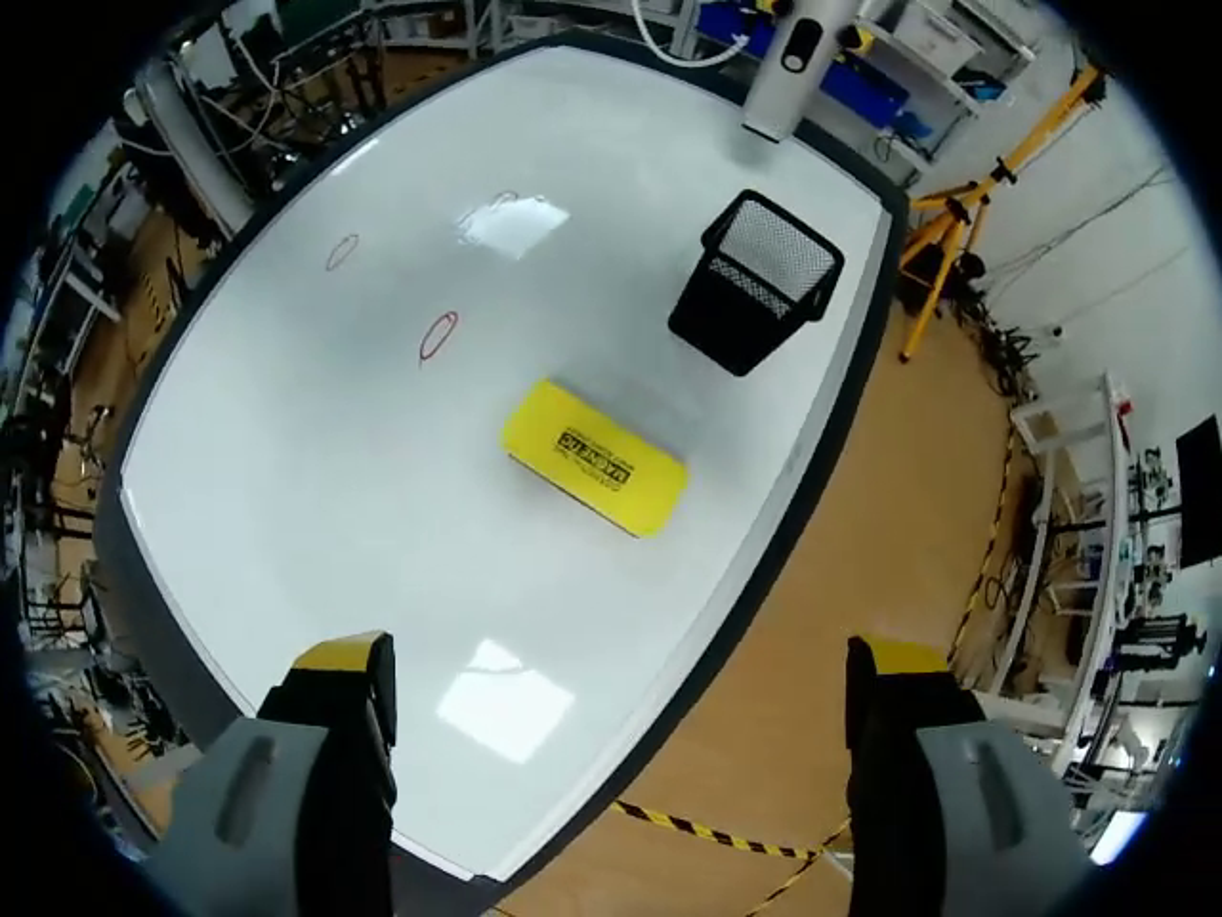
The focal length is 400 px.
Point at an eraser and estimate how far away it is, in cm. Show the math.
Position in the image: (592, 461)
Edge pixels: (515, 409), (673, 509)
Apparent size = sqrt((673 - 515)^2 + (509 - 409)^2) = 187 px
Physical size: about 11.1 cm
Depth = focal length * physical size / apparent size = 400 * 11.1 / 187 = 23.7 cm
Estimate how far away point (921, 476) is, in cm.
123.1
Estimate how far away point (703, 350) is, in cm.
28.2
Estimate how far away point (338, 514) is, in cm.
22.6
